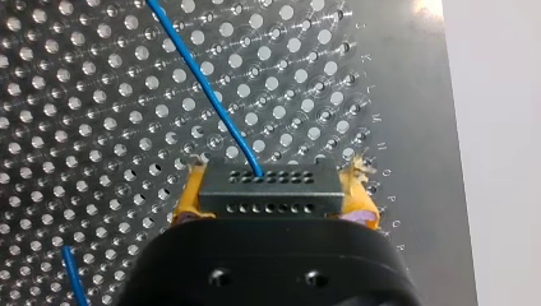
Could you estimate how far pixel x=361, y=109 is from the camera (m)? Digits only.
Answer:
0.257
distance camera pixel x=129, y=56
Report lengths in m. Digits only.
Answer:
0.261
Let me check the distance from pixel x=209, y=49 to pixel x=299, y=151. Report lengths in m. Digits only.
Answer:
0.092
